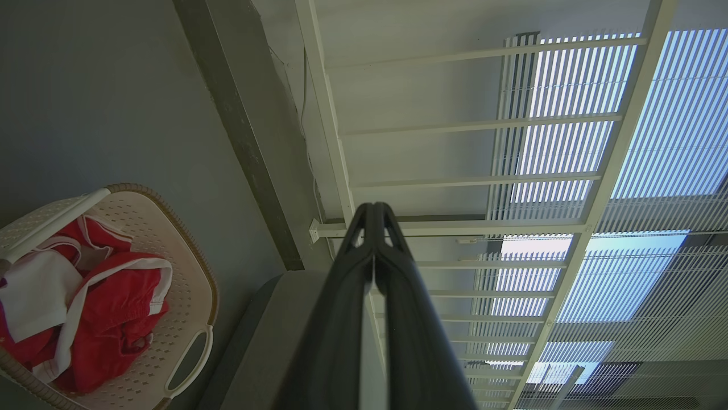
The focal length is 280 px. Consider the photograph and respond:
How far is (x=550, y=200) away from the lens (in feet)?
3.092

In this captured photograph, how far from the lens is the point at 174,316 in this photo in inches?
17.92

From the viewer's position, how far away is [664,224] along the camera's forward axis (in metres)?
1.021

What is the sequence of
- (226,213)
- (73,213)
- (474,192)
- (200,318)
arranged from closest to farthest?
(73,213) < (200,318) < (226,213) < (474,192)

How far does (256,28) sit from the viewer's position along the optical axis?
2.516 feet

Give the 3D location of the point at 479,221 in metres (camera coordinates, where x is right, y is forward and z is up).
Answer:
(0.423, 1.003, -0.090)

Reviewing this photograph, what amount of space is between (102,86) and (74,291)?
31.9 cm

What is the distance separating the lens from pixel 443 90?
832 mm

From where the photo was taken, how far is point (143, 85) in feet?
1.644

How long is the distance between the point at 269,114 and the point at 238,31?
0.218 metres

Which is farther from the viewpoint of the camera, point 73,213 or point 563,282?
point 563,282

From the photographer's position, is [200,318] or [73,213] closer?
[73,213]

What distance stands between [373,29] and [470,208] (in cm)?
70.0

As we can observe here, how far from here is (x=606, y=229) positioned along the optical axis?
106.6 cm

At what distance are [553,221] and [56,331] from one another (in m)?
1.211

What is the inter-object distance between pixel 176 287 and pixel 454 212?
35.94 inches

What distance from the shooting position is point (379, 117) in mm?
898

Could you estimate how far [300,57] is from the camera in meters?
0.891

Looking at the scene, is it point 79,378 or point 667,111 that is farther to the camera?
point 667,111

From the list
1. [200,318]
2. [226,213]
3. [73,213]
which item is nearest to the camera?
[73,213]

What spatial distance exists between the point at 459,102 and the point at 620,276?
111.0 centimetres

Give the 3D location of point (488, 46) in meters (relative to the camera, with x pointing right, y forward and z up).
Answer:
(0.347, 0.754, 0.413)

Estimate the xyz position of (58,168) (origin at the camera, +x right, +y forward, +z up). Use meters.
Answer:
(-0.423, 0.366, 0.038)
